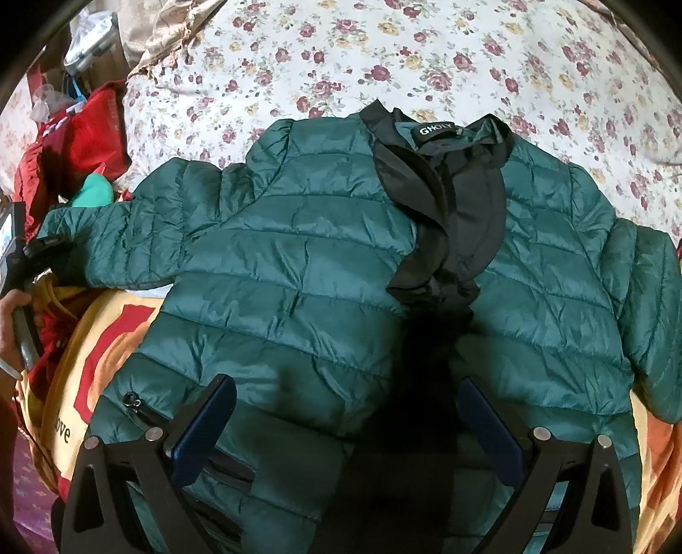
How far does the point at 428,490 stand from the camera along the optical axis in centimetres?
10.9

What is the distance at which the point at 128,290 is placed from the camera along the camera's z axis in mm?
279

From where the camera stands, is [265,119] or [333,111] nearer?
[333,111]

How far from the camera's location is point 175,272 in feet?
0.761

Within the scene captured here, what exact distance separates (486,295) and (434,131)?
0.167 m

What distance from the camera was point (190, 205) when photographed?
0.236 m

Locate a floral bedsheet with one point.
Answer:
(383, 56)

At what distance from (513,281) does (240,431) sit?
221 millimetres

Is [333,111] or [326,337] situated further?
[333,111]

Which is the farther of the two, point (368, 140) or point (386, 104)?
point (386, 104)

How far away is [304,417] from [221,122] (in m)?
0.448

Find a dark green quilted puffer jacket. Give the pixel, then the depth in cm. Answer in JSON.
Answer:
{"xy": [298, 255], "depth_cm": 21.1}

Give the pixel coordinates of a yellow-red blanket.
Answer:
[106, 341]

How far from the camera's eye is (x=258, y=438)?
0.132 meters

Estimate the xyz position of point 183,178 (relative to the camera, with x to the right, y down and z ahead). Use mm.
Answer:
(-186, -142, 238)

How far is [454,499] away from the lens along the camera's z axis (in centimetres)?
10.4

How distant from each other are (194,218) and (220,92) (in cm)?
30.3

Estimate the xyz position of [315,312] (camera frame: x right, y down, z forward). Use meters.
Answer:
(-0.020, 0.007, 0.188)

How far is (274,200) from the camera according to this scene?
9.48 inches

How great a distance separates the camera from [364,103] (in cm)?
26.2
